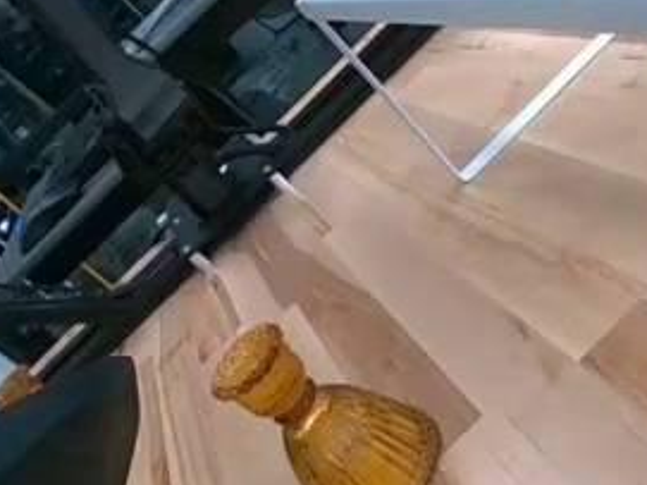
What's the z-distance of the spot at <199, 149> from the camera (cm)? I'd estimate 74.8 centimeters.
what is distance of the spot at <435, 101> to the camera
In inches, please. About 24.9 inches.
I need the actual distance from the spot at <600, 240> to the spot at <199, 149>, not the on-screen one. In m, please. Close to 0.466 meters.
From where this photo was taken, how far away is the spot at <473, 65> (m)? Its depth is about 0.628 meters.
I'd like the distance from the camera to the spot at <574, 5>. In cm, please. Roughly 18.6 centimeters from the viewpoint.
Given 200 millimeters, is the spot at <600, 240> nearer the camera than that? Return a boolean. False
